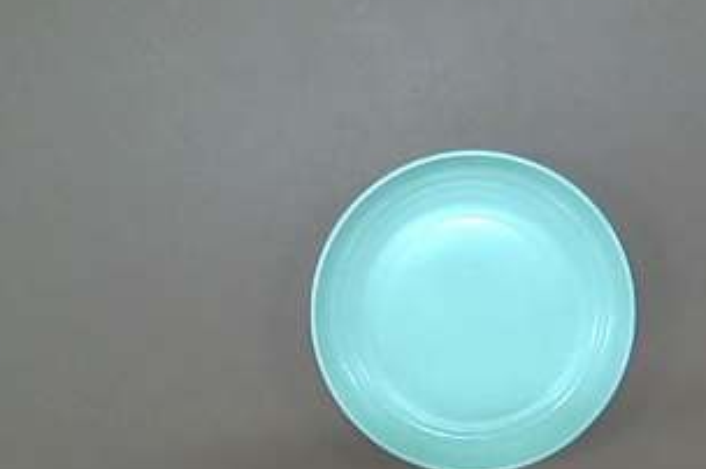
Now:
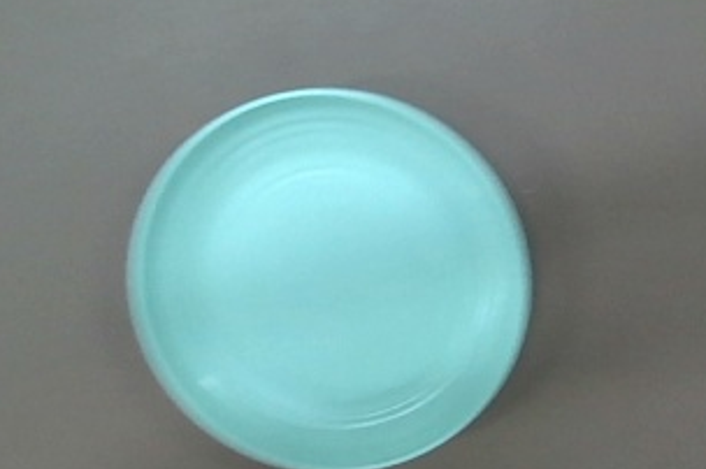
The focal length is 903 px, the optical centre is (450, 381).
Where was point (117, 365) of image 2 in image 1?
[277, 357]
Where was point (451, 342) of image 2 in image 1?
[560, 375]
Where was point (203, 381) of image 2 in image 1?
[350, 377]
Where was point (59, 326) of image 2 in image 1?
[237, 316]
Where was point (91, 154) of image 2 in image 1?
[295, 181]
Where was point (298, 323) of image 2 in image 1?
[435, 342]
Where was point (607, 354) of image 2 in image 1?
[685, 405]
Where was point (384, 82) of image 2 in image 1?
[537, 158]
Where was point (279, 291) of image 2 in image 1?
[425, 312]
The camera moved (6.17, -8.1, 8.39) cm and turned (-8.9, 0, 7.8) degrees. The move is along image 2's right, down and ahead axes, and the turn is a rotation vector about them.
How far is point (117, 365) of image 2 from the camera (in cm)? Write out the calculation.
Match in image 1: (277, 357)
Lens distortion: small
Without the rotation = (277, 357) rotated by (8.9, 0, -7.8) degrees = (263, 240)
Shift in x = 263 - 117 = 146 px
Pixels from centre = 263 - 450 = -187 px
Depth = (focal length * move right - pixels from centre * move ahead) / shift = (903 * 6.17 - (-187) * 8.39) / 146 = (5571.51 - (-1568.93)) / 146 = 7140.44 / 146 = 48.9 cm
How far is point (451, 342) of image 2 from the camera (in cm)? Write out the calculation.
Match in image 1: (560, 375)
Lens distortion: small
Without the rotation = (560, 375) rotated by (8.9, 0, -7.8) degrees = (550, 219)
Shift in y = 219 - 342 = -123 px
Pixels from centre = 219 - 381 = -162 px
Depth = (focal length * move down - pixels from centre * move ahead) / shift = (903 * (-8.1) - (-162) * 8.39) / (-123) = (-7314.3 - (-1359.18)) / (-123) = -5955.12 / (-123) = 48.4 cm
